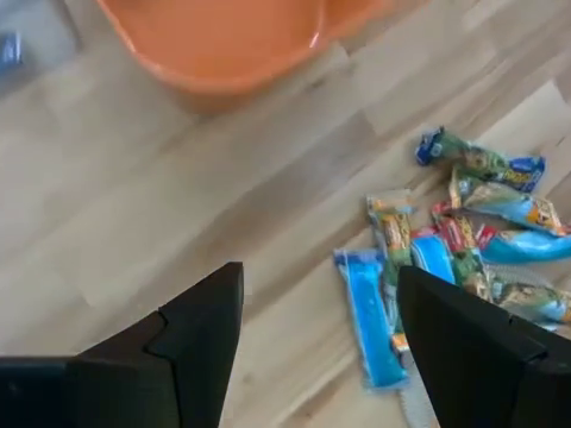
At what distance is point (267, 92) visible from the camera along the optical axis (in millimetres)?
328

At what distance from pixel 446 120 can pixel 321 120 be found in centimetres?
12.3

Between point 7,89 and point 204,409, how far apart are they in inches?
12.31

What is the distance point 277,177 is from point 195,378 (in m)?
0.27

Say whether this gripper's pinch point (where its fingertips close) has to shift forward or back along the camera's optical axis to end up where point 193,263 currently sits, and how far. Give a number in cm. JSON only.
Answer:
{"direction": "forward", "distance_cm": 20.8}

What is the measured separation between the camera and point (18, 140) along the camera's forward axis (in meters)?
0.29

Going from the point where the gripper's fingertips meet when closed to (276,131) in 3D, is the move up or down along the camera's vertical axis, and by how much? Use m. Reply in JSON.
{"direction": "up", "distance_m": 0.091}

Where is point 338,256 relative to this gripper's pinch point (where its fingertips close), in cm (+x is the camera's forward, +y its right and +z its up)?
(22.9, 3.4, -1.7)

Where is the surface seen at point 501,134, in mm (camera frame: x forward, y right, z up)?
(372, 212, 78)

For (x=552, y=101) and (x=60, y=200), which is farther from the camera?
(x=552, y=101)

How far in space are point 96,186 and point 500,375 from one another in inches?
11.93

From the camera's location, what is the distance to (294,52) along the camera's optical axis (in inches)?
12.88

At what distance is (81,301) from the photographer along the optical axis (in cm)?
29.9

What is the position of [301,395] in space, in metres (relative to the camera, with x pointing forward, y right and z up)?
(0.336, 0.014, -0.160)

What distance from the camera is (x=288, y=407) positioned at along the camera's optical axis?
33.4 centimetres

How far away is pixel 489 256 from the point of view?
0.35 meters

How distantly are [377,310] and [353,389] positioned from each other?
0.261 feet

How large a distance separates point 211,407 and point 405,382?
0.30 m

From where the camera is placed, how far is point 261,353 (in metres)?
0.33

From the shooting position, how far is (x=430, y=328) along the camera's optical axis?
0.09 meters

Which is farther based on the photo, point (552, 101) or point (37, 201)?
point (552, 101)

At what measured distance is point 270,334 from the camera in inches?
13.02

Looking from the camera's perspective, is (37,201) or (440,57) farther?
(440,57)

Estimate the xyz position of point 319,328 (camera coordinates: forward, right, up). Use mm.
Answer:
(339, 30, -102)

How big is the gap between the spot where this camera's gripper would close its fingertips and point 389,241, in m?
0.23
